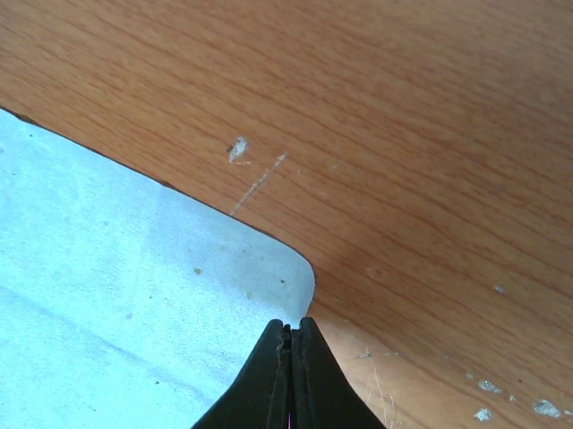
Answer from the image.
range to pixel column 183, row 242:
11 cm
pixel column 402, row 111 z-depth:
9 cm
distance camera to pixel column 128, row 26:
11 cm
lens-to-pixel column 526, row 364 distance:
10 cm
